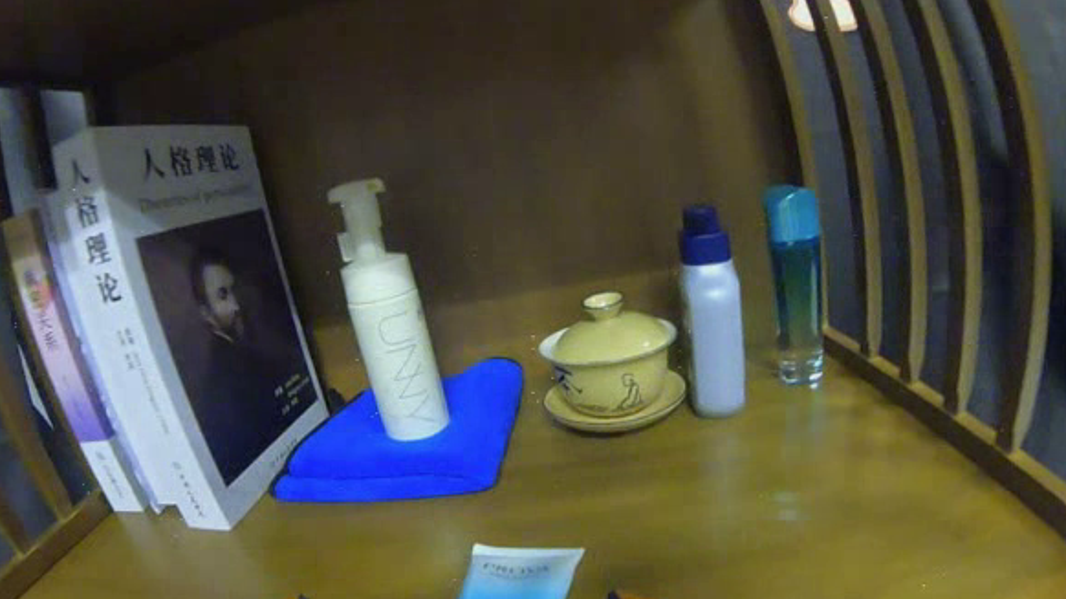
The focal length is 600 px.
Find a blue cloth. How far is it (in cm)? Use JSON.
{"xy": [348, 469], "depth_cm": 33.1}
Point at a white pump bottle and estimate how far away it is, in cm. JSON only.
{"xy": [381, 290], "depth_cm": 34.3}
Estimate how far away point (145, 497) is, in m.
0.359
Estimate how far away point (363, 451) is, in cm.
33.9
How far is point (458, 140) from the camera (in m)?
0.407
